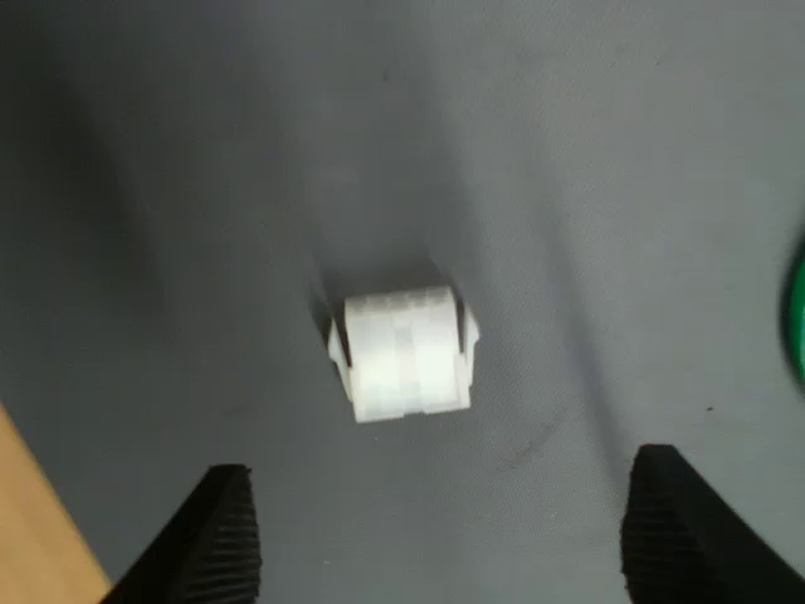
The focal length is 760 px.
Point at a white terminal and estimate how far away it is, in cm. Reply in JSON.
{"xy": [409, 364], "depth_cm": 16.2}
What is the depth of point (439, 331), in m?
0.16
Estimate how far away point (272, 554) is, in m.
0.18
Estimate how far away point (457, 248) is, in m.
0.16
